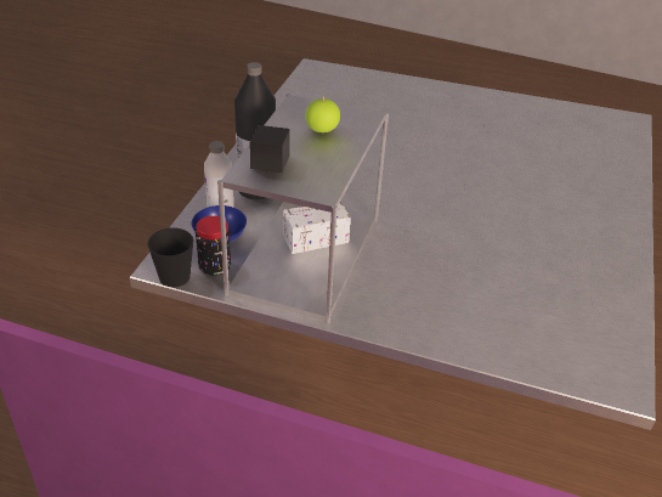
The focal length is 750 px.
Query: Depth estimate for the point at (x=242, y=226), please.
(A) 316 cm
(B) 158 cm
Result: (B)
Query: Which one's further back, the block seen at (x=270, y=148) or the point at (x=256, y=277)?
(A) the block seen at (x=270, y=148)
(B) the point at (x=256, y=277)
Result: (B)
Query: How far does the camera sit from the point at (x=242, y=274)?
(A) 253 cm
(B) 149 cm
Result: (B)
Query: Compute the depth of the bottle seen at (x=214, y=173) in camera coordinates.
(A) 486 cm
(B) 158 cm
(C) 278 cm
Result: (B)
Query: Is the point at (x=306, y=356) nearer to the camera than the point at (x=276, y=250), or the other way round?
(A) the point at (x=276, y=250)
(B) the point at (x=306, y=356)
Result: (A)
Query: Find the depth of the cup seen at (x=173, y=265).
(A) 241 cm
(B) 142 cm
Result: (B)
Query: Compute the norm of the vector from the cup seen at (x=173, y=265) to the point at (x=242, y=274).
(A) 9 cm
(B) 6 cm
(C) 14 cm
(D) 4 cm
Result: (C)
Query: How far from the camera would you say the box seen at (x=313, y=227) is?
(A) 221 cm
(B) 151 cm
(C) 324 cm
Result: (B)
